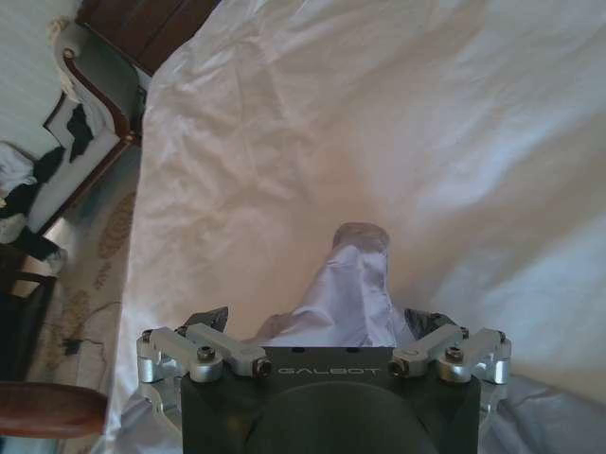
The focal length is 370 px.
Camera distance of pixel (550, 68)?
14.5 inches.

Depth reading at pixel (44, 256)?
129.8 inches.

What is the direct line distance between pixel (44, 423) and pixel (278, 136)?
27.3 inches.

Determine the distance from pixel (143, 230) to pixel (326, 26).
23.0 inches.

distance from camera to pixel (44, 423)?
27.3 inches.

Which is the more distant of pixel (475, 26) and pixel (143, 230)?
Pixel (143, 230).

